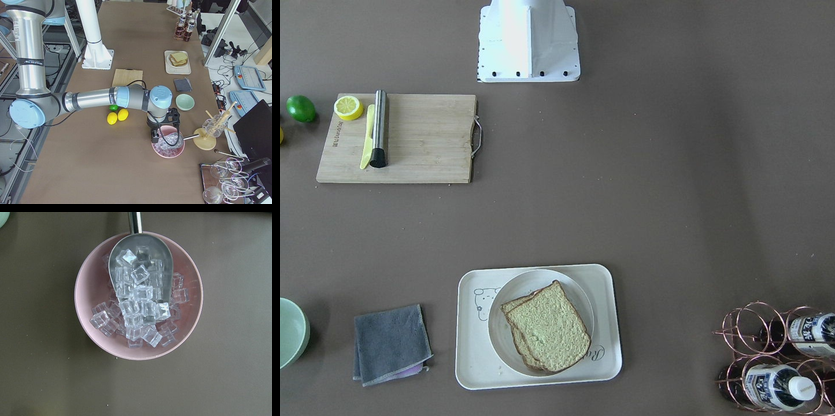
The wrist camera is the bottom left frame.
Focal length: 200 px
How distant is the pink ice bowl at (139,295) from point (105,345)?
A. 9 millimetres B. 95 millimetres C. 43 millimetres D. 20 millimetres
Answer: B.
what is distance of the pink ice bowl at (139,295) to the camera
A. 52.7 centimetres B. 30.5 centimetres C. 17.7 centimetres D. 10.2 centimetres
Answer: B.
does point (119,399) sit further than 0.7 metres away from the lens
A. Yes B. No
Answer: B.
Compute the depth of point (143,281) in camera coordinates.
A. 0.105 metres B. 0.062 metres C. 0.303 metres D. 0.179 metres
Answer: C.
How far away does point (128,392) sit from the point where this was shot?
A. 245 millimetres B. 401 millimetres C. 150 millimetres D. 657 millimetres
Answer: B.
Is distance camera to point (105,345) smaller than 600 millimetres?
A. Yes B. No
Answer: A.
